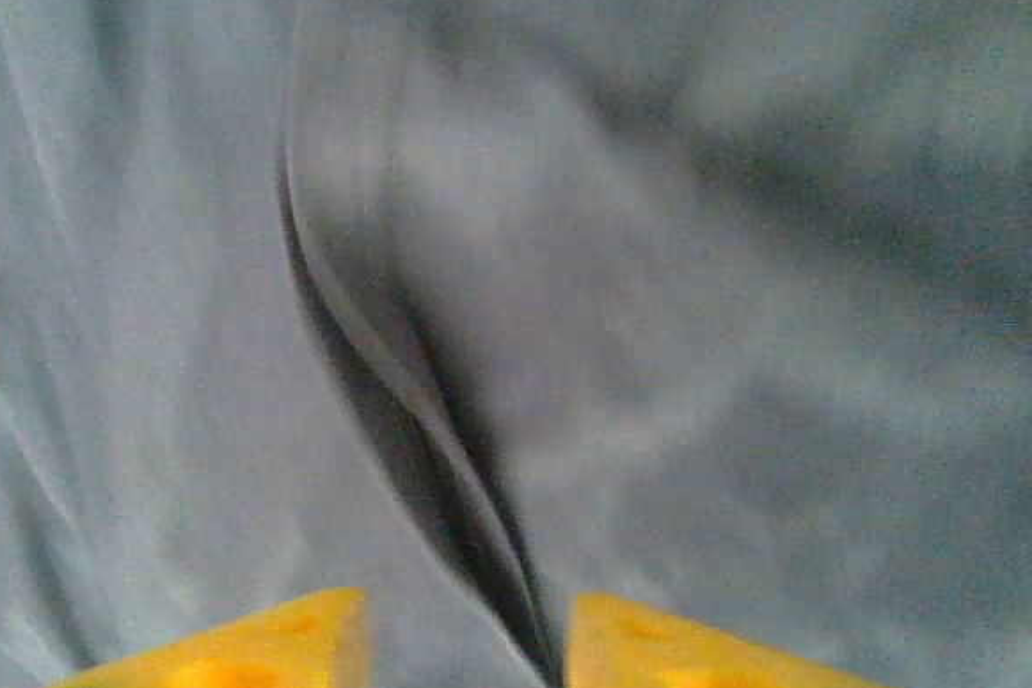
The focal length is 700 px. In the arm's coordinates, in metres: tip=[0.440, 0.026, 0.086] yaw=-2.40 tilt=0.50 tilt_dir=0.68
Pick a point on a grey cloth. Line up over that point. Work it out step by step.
Grey cloth: pixel (748, 303)
Spot straight below the gripper: (622, 413)
Error right in the image ≈ 0.021 m
Error up in the image ≈ 0.029 m
Image right, in the arm's axes = (cos(yaw), sin(yaw)) = (cos(-2.40), sin(-2.40)) = (-0.737, -0.675)
Image up, in the arm's axes = (-sin(yaw), cos(yaw)) = (0.675, -0.737)
Move = error right × image right + error up × image up = 0.021 × (-0.737, -0.675) + 0.029 × (0.675, -0.737) = (0.004, -0.036) m
New position = tip + move = (0.440, 0.026) + (0.004, -0.036) = (0.444, -0.010) m
Length of the move = √(0.004² + (-0.036)²) = 0.036 m
Lined up to begin with (within 0.02 m)? 0.036 ≥ 0.02, so no
